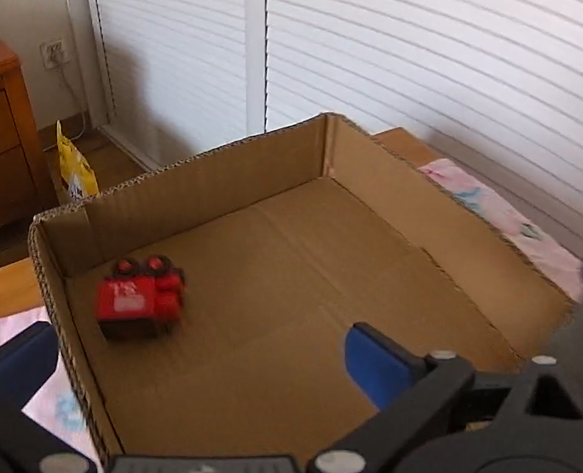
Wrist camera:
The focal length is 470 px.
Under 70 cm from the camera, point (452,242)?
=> Yes
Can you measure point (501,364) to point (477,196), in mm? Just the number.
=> 190
